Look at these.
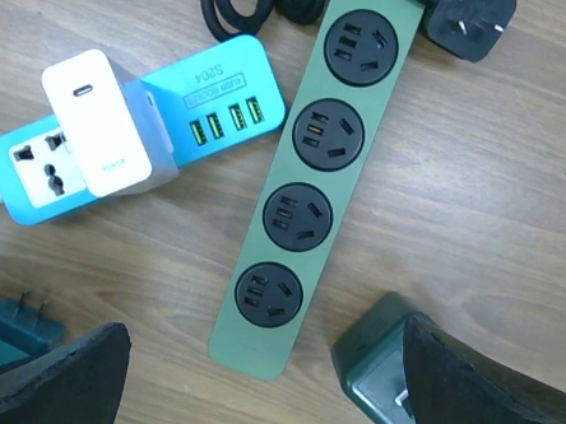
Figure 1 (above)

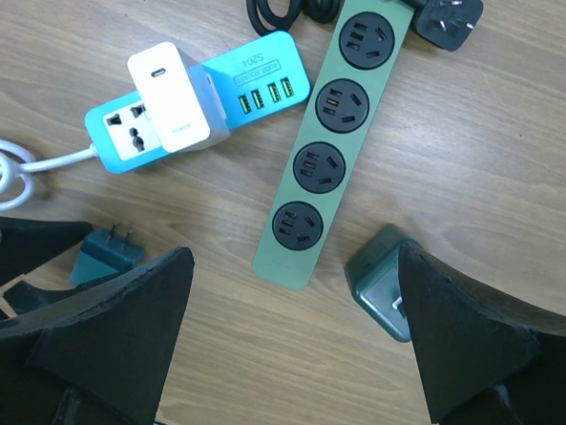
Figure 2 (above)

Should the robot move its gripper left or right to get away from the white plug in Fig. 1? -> right
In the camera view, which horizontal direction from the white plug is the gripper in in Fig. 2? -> right
